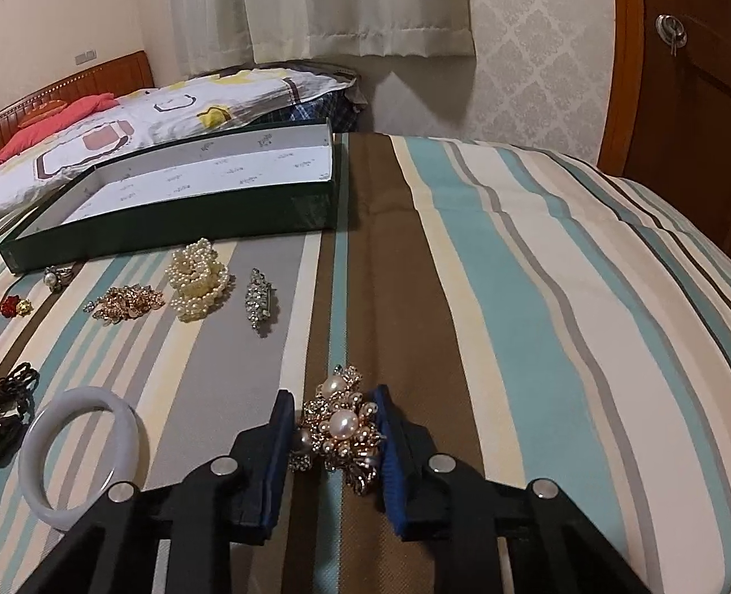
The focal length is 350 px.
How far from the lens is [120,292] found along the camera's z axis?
0.577 ft

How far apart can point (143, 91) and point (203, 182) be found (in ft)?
7.89

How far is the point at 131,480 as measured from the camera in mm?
96

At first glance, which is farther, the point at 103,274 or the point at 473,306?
the point at 103,274

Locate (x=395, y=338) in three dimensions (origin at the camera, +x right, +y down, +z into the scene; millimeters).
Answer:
(14, 19, 156)

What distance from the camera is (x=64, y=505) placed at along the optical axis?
79mm

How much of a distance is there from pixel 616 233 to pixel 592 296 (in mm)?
122

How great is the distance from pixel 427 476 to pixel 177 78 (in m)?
2.60

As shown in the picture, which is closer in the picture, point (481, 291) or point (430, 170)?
point (481, 291)

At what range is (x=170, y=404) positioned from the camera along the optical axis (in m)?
0.13

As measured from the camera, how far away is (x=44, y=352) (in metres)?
0.14

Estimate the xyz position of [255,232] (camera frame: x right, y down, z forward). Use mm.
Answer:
(-74, -45, 225)

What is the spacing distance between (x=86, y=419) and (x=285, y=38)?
3.952 feet

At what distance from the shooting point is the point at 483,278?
18.9cm

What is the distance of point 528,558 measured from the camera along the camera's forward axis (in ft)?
0.16

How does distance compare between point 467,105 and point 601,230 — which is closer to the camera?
point 601,230

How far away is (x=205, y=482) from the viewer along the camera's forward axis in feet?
0.20

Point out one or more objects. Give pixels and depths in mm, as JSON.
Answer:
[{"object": "pearl brooch", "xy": [341, 431], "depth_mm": 99}]
